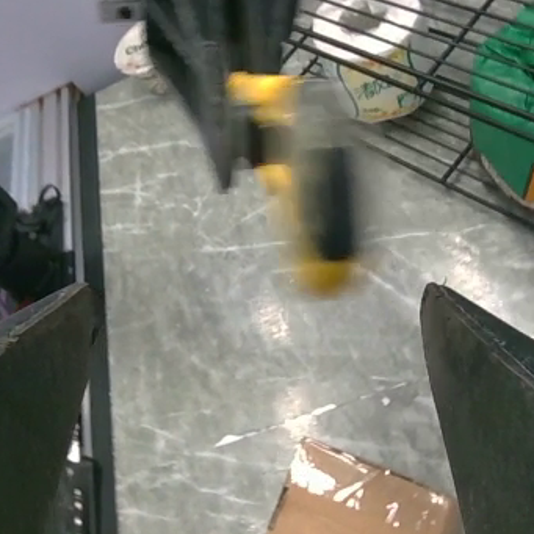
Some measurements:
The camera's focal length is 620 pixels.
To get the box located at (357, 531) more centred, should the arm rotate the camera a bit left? no
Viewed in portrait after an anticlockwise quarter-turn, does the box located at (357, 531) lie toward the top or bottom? top
